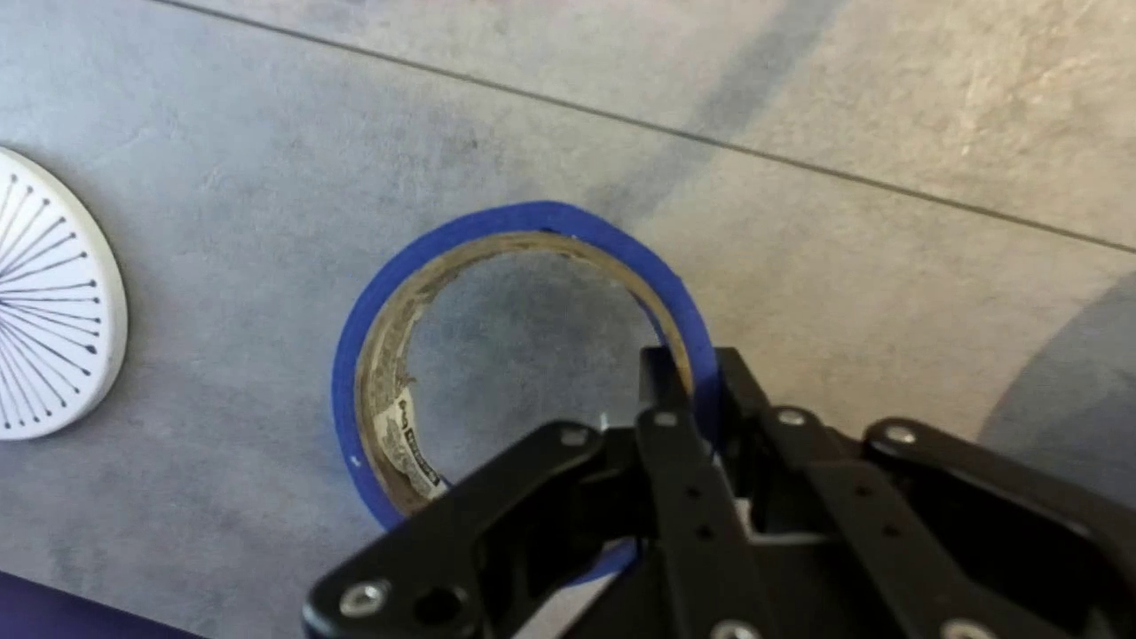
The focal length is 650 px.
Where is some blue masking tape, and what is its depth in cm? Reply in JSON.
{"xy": [524, 217], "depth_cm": 15.2}
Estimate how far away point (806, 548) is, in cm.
9.6
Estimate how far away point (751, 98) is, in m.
0.184
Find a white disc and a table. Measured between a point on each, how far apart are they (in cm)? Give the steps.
White disc: at (53, 337), depth ≈ 22.6 cm
Table: at (249, 195), depth ≈ 21.2 cm
Gap in the image plane ≈ 8.8 cm
Depth gap = 22.6 - 21.2 = 1.4 cm
Total distance = sqrt(gap in the image plane^2 + depth gap^2) = sqrt(8.8^2 + 1.4^2) = 8.9 cm
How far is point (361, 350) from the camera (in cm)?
16.1
